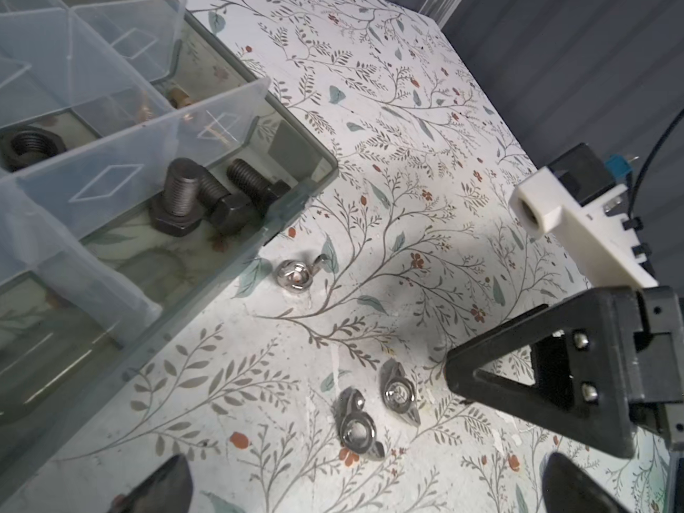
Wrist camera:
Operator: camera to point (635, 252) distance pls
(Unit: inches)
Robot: Approximately 6.6 inches.
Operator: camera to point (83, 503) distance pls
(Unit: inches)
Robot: Approximately 5.4 inches.
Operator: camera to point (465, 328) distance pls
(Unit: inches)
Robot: Approximately 11.7 inches.
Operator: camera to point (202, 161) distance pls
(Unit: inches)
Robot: Approximately 8.9 inches.
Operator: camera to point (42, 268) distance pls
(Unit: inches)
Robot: Approximately 6.2 inches.
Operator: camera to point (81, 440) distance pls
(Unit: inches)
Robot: Approximately 5.7 inches.
